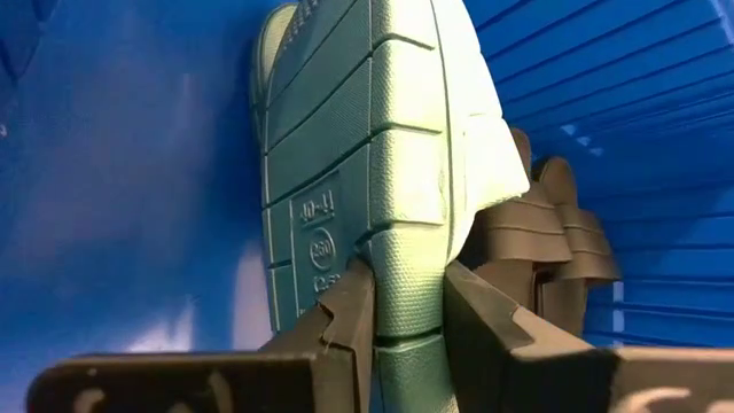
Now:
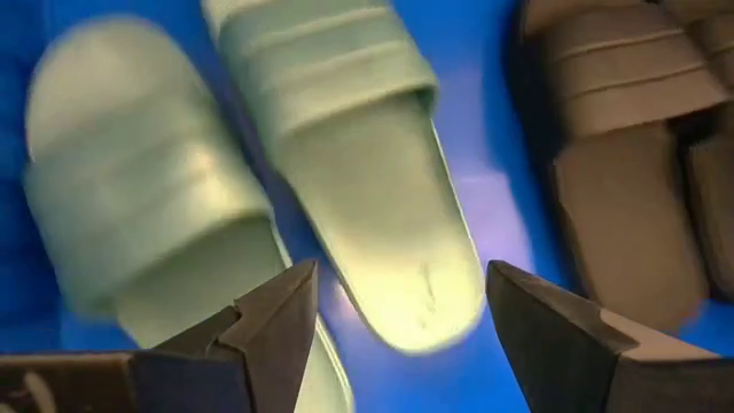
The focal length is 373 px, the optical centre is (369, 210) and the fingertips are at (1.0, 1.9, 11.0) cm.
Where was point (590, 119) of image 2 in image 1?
[509, 246]
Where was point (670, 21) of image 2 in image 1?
[548, 200]
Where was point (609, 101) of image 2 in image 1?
[518, 239]
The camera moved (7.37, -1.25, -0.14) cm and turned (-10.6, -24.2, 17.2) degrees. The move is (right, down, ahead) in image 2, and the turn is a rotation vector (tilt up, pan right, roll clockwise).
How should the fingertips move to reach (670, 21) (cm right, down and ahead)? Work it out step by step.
In image 1: (548, 200)
Lens distortion: small
Without the rotation = (548, 200) rotated by (10.6, 24.2, -17.2) degrees = (794, 3)
Disparity in x = 794 - 670 = 124 px
Pixels from centre = 794 - 369 = 425 px
Depth = (focal length * move right - pixels from centre * move ahead) / disparity = (373 * 7.37 - 425 * (-0.14)) / 124 = (2749.01 - (-59.5)) / 124 = 2808.51 / 124 = 22.6 cm
Right of the camera ≈ 18.4 cm
Down from the camera ≈ -11.6 cm
From the fingertips = (right, down, depth) - fingertips = (18.4, -11.6, 22.6) - (1.0, 1.9, 11.0) = (17.4, -13.5, 11.6) cm
If I closed now, would that point be between the fingertips? no
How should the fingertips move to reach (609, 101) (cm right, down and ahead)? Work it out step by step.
In image 1: (518, 239)
Lens distortion: small
Without the rotation = (518, 239) rotated by (10.6, 24.2, -17.2) degrees = (748, 76)
Disparity in x = 748 - 609 = 139 px
Pixels from centre = 748 - 369 = 379 px
Depth = (focal length * move right - pixels from centre * move ahead) / disparity = (373 * 7.37 - 379 * (-0.14)) / 139 = (2749.01 - (-53.06)) / 139 = 2802.07 / 139 = 20.2 cm
Right of the camera ≈ 13.2 cm
Down from the camera ≈ -5.9 cm
From the fingertips = (right, down, depth) - fingertips = (13.2, -5.9, 20.2) - (1.0, 1.9, 11.0) = (12.2, -7.8, 9.2) cm
If I closed now, would that point be between the fingertips? no
